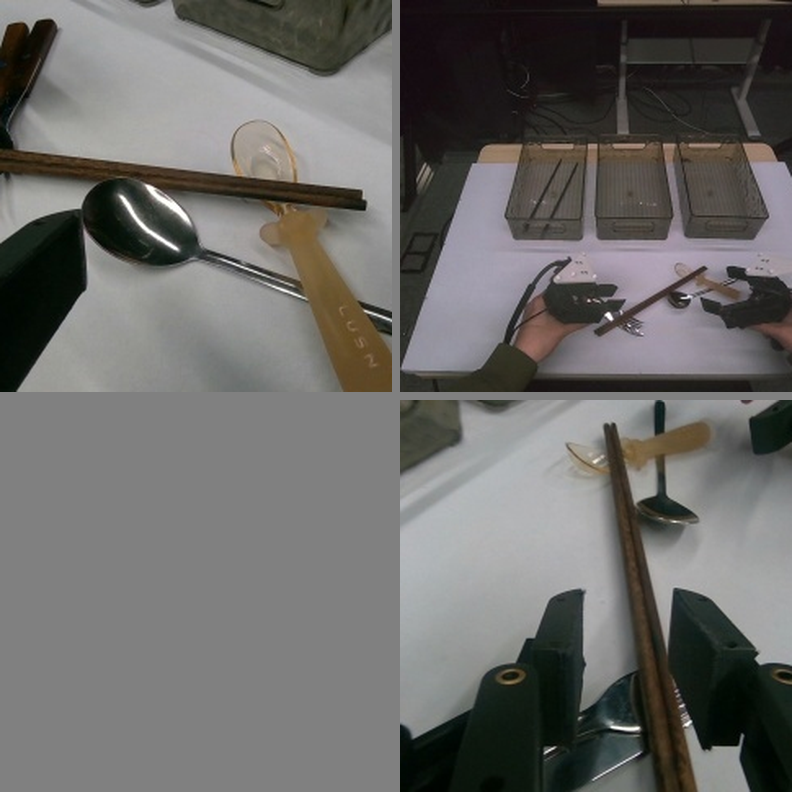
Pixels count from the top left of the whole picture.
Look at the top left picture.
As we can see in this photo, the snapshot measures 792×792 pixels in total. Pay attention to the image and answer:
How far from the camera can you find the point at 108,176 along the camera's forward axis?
0.559ft

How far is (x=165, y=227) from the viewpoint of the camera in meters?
0.147

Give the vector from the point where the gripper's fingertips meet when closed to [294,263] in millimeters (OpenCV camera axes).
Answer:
(21, 18, 16)

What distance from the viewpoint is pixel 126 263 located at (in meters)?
0.150

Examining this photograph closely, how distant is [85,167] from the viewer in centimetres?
17.5

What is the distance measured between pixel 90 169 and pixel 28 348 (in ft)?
0.390

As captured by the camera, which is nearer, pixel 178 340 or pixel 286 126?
pixel 178 340

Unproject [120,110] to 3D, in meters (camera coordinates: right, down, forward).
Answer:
(-0.046, -0.052, 0.219)

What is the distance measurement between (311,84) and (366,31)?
4.6cm

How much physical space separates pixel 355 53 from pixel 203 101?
0.313ft

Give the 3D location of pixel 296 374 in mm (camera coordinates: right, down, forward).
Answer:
(32, 58, 112)

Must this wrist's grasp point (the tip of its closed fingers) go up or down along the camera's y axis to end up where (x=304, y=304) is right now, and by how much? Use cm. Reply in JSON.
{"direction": "down", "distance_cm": 3.2}

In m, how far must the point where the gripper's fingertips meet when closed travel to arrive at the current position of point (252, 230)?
0.039

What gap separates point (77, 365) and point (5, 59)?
228mm

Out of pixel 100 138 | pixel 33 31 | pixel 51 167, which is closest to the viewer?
pixel 51 167

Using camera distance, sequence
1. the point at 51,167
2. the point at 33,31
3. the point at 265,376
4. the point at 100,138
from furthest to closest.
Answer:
the point at 33,31
the point at 100,138
the point at 51,167
the point at 265,376

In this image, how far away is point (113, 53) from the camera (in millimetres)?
265

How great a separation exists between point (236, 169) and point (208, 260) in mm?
48

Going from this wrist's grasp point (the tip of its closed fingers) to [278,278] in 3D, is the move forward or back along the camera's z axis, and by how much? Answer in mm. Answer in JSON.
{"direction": "forward", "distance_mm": 21}

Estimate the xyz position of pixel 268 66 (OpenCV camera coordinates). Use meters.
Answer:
(0.046, -0.081, 0.220)

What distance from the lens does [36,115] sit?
0.760ft

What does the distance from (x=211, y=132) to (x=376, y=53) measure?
115mm

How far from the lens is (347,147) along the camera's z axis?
0.167 meters

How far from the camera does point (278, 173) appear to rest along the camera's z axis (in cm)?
16.4

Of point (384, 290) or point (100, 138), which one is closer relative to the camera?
point (384, 290)

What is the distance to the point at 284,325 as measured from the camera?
122 millimetres

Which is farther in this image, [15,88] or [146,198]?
[15,88]
